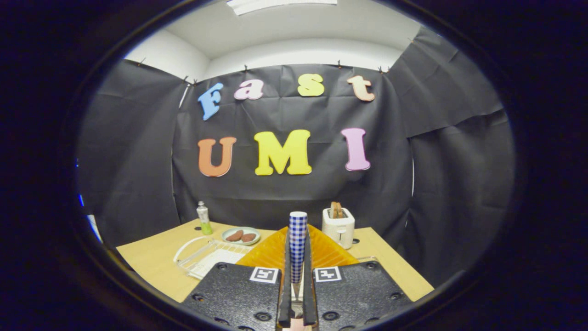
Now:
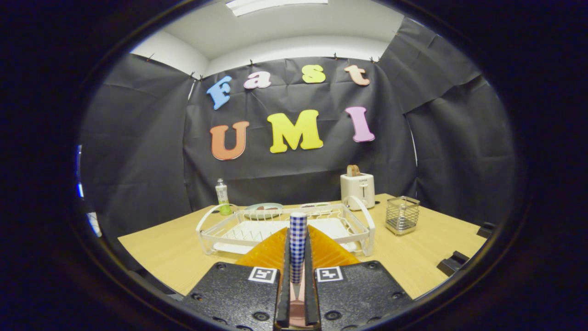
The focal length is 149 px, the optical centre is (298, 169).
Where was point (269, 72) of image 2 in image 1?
[263, 81]
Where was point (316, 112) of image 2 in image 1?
[307, 133]
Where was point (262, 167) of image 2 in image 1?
[246, 188]
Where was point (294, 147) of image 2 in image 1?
[280, 171]
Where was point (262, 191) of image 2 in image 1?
[244, 213]
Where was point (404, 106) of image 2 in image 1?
[410, 129]
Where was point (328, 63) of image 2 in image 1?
[330, 72]
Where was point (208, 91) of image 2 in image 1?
[199, 98]
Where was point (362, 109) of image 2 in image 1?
[360, 131]
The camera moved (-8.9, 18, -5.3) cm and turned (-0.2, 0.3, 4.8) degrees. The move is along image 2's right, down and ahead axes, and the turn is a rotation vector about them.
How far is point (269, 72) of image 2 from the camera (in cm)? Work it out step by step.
Match in image 1: (263, 81)
Lens distortion: too large to triangulate
Depth ~ 95.4 cm
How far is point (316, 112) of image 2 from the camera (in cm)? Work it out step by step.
Match in image 1: (307, 133)
Lens distortion: too large to triangulate
Depth ~ 94.0 cm
